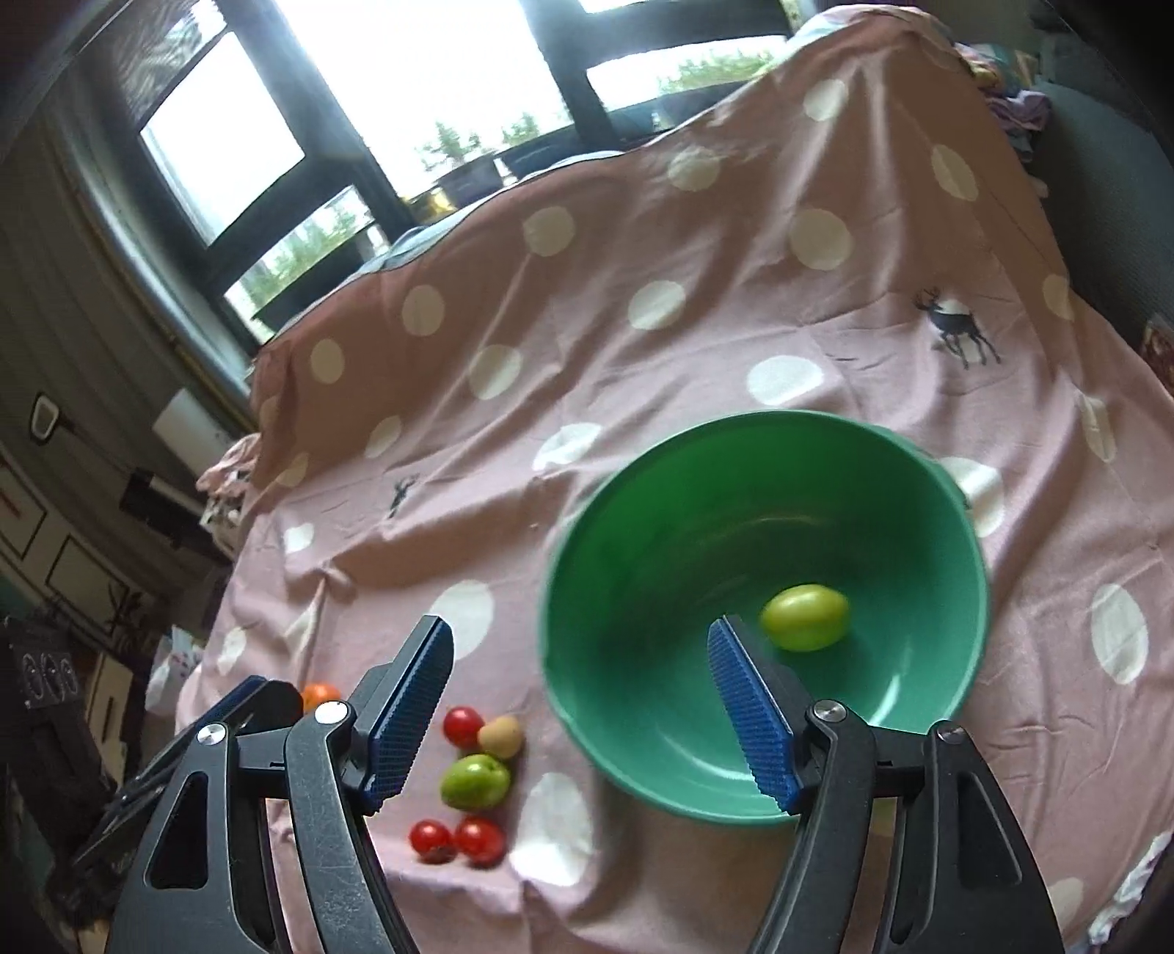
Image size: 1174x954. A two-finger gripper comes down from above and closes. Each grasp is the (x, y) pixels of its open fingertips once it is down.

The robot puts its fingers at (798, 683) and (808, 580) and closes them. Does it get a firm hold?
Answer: Yes

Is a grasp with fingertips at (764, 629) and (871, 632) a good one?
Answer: No

